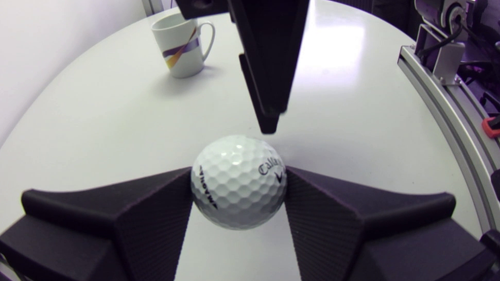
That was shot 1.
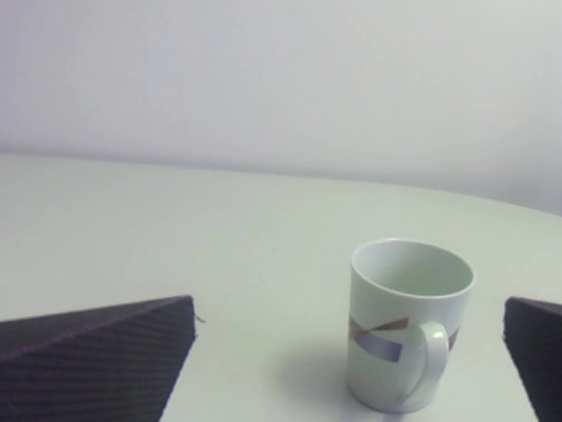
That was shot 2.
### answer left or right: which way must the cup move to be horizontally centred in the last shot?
left

